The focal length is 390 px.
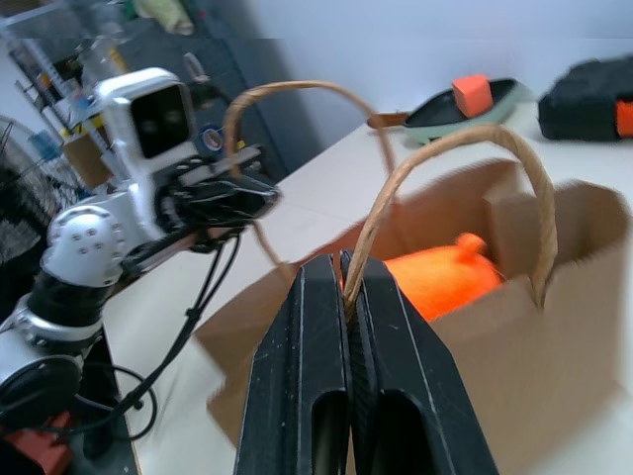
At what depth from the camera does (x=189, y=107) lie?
242mm

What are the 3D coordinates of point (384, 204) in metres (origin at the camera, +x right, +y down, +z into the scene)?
(0.016, -0.007, 0.085)

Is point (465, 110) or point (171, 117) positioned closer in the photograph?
point (171, 117)

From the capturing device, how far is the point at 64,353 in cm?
31.7

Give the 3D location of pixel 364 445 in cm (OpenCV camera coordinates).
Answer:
(0.8, 3.3, 6.1)

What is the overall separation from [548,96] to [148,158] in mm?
533

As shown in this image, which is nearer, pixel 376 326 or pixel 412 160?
pixel 376 326

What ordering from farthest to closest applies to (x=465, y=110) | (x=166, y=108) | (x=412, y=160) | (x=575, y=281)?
(x=465, y=110) > (x=166, y=108) > (x=575, y=281) > (x=412, y=160)

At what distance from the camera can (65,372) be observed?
1.037ft

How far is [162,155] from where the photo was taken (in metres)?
0.242

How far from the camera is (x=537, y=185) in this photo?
0.107 metres

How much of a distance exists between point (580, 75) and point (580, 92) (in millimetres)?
52

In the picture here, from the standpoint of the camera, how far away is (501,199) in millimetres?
239

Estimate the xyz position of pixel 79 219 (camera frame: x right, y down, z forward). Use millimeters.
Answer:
(-171, -13, 286)

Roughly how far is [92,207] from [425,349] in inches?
11.70

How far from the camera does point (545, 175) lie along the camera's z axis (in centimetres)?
10.5

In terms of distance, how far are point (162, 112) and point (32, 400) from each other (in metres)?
0.244

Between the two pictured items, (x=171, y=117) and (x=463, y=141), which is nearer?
(x=463, y=141)

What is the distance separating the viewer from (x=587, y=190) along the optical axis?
18.3 cm

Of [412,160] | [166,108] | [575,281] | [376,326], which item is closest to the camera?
[376,326]

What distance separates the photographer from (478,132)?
96 millimetres

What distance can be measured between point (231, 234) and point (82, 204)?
0.429 ft

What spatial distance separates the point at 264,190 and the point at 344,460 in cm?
18.8
